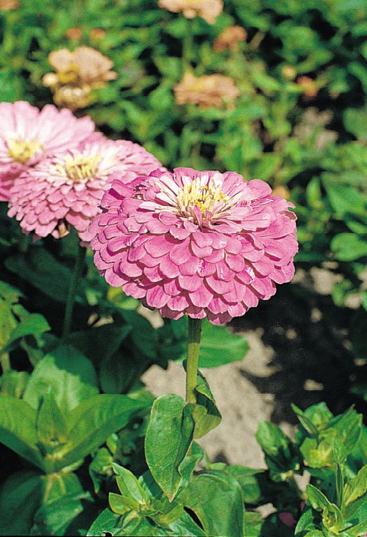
What's the grasp width for the green leaf at [168, 441], in cm?
For the green leaf at [168, 441], the width is 2.2 cm.
In this image, which is closer: the green leaf at [168, 441] or the green stem at [73, 290]?
When the green leaf at [168, 441] and the green stem at [73, 290] are compared by distance to the camera, the closer is the green leaf.
